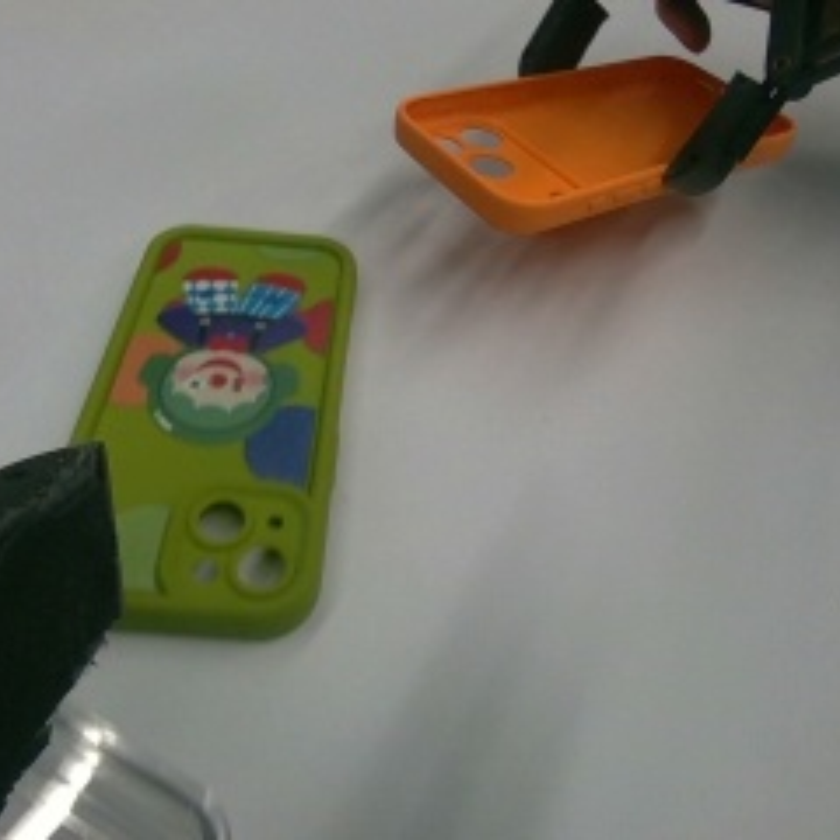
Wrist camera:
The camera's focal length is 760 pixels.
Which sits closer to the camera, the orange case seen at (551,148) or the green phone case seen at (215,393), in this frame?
The nearer one is the green phone case.
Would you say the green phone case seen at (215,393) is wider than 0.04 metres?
Yes
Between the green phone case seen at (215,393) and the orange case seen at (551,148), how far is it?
My estimate is 15.4 centimetres.
